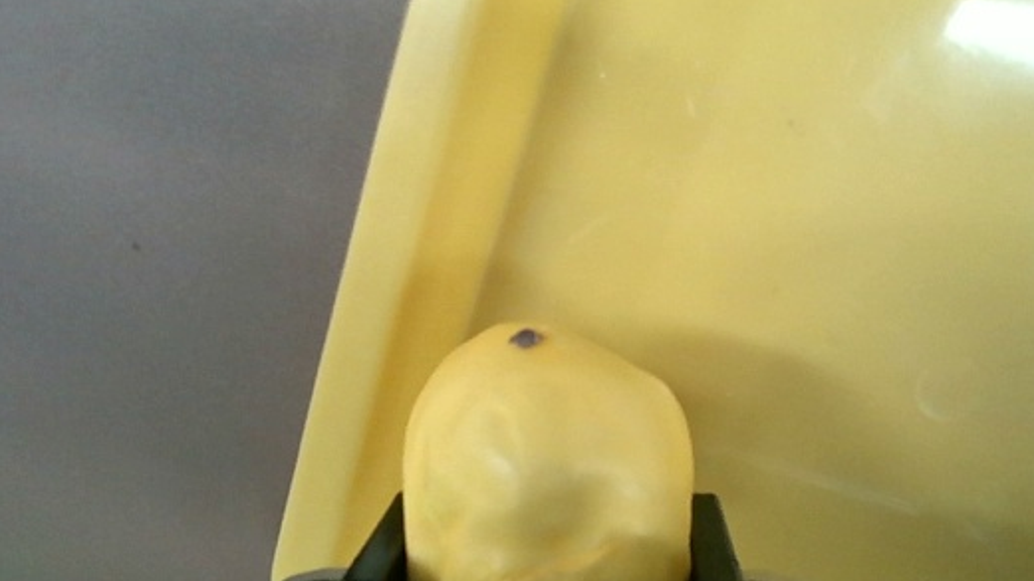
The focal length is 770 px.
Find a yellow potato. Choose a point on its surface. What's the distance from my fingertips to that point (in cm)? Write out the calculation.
Where the fingertips would meet: at (557, 566), depth ≈ 16.4 cm
Yellow potato: at (542, 504), depth ≈ 12.5 cm
Forward = object depth − fingertip depth = 12.5 − 16.4 = -3.9 cm
Right of the fingertips ≈ 0.0 cm
Down from the fingertips ≈ -2.5 cm
Straight-line distance = √(forward² + right² + down²) = √((-3.9)² + 0.0² + (-2.5)²) = 4.6 cm
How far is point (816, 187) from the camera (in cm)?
17.6
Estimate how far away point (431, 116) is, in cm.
17.0
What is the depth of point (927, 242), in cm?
17.5
